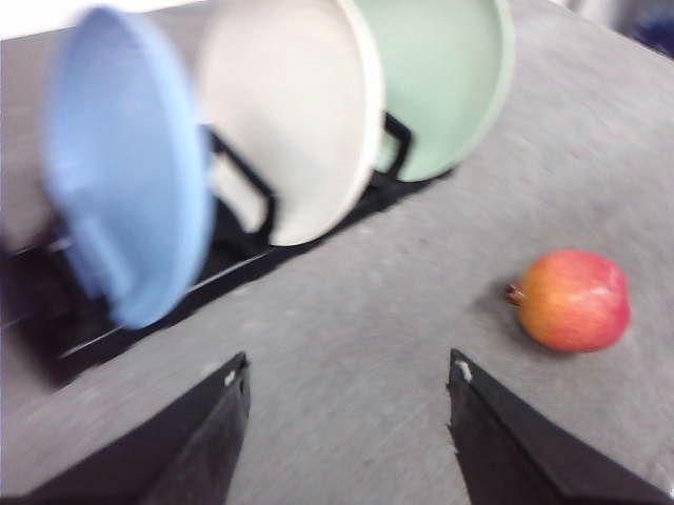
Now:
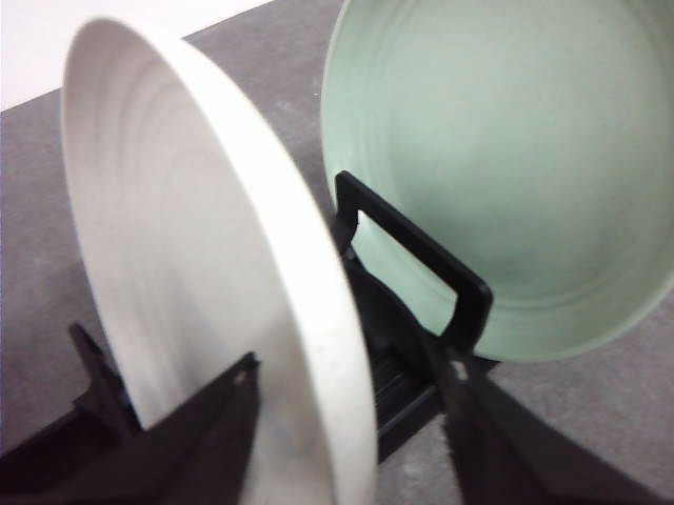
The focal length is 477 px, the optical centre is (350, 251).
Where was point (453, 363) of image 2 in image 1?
on the gripper
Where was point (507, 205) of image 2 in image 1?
[420, 104]
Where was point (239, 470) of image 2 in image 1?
on the gripper
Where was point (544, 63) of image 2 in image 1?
[443, 30]
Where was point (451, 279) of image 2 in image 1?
[392, 131]
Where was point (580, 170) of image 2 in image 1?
[455, 83]
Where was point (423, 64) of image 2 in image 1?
[383, 27]
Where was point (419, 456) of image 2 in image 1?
[367, 228]
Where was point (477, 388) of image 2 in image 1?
on the gripper
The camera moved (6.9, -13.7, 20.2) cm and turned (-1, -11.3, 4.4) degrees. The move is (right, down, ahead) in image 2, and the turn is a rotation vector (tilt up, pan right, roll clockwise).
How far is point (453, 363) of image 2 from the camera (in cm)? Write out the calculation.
Match in image 1: it moves with the camera, so can't triangulate
Depth: about 11.7 cm
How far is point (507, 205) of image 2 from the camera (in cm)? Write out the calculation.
Match in image 1: (420, 104)
Lens distortion: small
Without the rotation = (420, 104) rotated by (1, 11.3, -4.4) degrees = (508, 79)
Disparity in y = 79 - 205 = -126 px
Pixels from centre = 79 - 251 = -172 px
Depth = (focal length * move down - pixels from centre * move ahead) / disparity = (477 * (-13.7) - (-172) * 20.2) / (-126) = (-6534.9 - (-3474.4)) / (-126) = -3060.5 / (-126) = 24.3 cm
